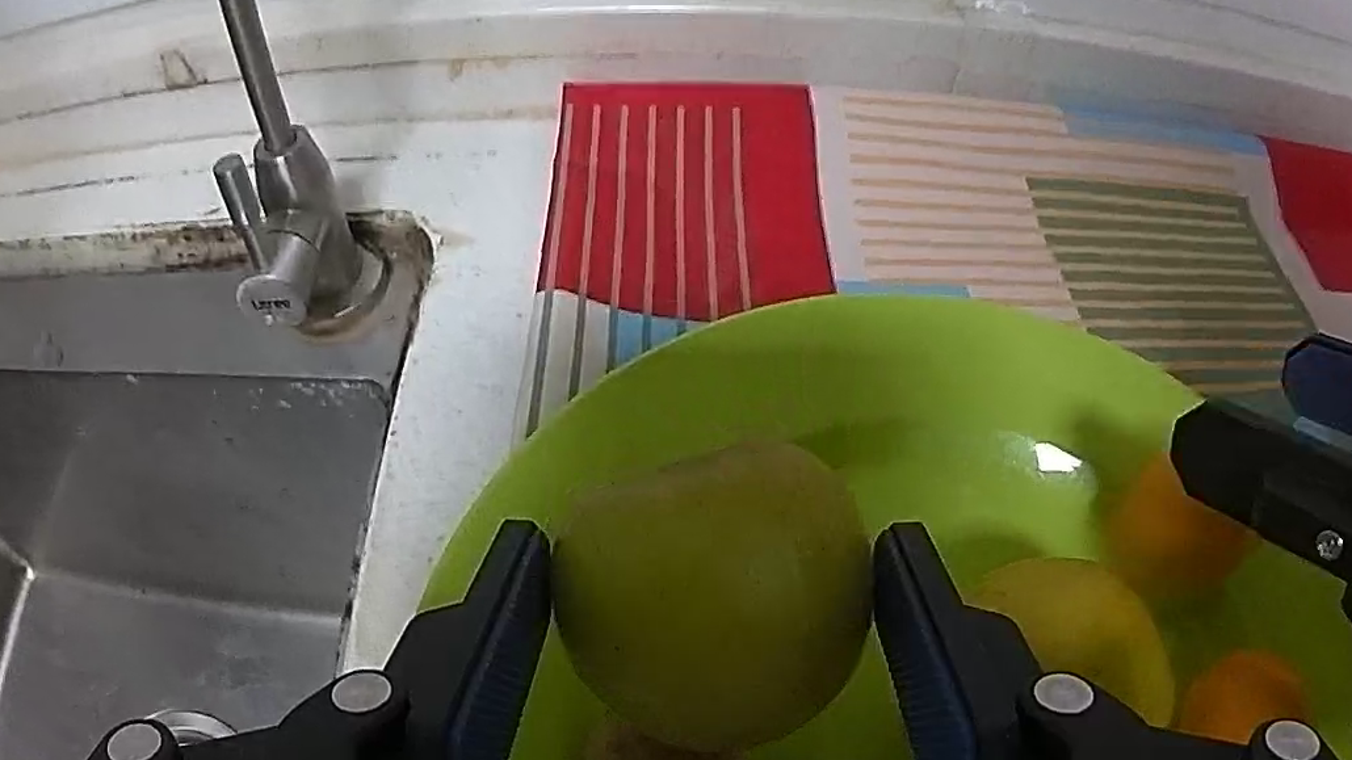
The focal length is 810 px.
> Please determine how far apart the large green fruit at (709,583) and the green plate at (979,424) are.
(A) 0.057 metres
(B) 0.249 metres
(C) 0.119 metres
(C)
> Could a parallel gripper set to 0.02 metres close around the large green fruit at (709,583)?
(A) No
(B) Yes
(A)
> Which is nearer in depth, the large green fruit at (709,583) or the green plate?
(A) the green plate
(B) the large green fruit
(B)
